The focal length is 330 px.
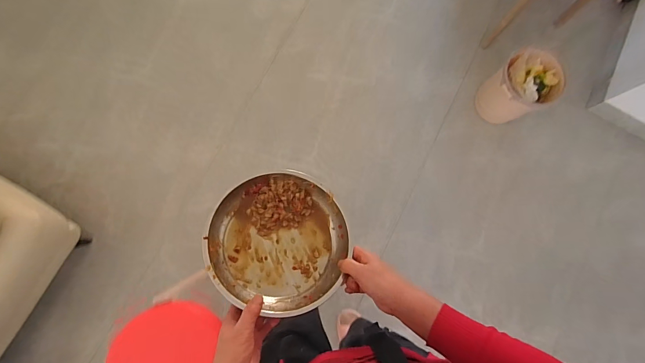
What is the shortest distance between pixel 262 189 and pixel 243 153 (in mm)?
816

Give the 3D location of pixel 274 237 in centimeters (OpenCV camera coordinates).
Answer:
(-7.9, 9.3, 54.6)

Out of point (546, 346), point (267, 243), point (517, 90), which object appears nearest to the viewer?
point (267, 243)

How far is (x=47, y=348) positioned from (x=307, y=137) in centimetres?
121.9

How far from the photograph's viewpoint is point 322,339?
2.388 feet

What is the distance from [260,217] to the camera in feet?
1.791

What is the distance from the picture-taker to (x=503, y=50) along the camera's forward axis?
1442 mm

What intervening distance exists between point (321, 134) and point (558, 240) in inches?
43.07

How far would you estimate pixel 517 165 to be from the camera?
1407mm

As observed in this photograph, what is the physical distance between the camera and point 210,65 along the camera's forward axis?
1382 millimetres

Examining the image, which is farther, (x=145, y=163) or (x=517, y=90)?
(x=145, y=163)

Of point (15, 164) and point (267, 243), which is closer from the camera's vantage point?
point (267, 243)

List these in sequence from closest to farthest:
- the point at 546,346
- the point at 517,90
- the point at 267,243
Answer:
1. the point at 267,243
2. the point at 517,90
3. the point at 546,346

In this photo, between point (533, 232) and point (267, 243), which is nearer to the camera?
point (267, 243)

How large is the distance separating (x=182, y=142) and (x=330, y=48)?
0.733m

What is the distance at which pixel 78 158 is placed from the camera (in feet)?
4.222

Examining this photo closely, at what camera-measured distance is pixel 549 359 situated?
14.73 inches

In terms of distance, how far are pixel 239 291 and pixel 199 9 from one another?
1373 millimetres

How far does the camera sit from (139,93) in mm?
1344

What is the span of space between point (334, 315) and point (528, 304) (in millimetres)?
795

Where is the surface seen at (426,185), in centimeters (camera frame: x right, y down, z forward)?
(42.7, 1.6, 135.7)

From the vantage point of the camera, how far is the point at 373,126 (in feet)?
4.527

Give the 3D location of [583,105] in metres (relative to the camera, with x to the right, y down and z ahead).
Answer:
(1.140, -0.333, 1.435)
